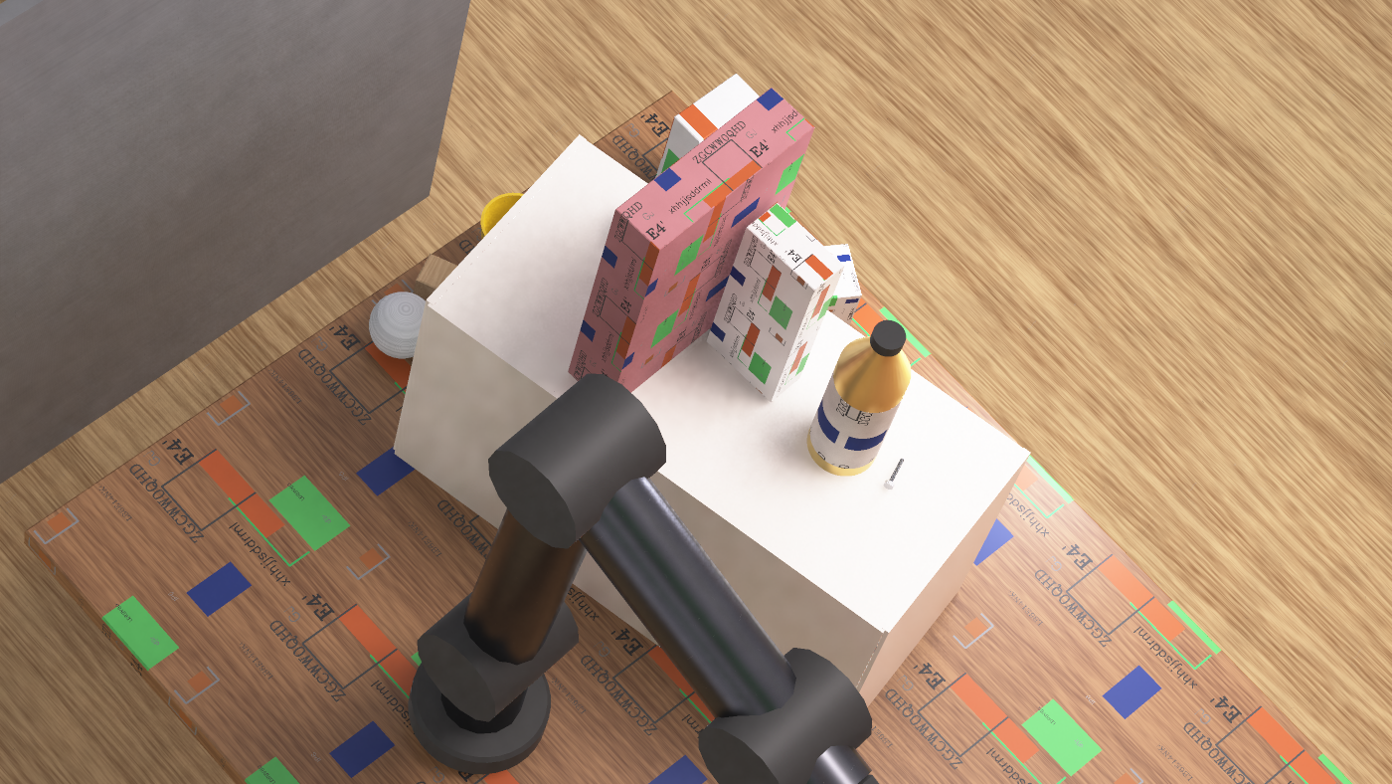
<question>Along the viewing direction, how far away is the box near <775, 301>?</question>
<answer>350 centimeters</answer>
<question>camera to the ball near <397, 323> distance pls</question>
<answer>385 centimeters</answer>
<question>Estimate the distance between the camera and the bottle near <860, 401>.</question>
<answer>347 centimeters</answer>
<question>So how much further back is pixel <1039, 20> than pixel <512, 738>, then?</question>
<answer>133 centimeters</answer>
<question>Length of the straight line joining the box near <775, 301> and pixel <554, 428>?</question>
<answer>36 centimeters</answer>
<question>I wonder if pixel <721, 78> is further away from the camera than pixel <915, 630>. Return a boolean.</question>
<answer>true</answer>
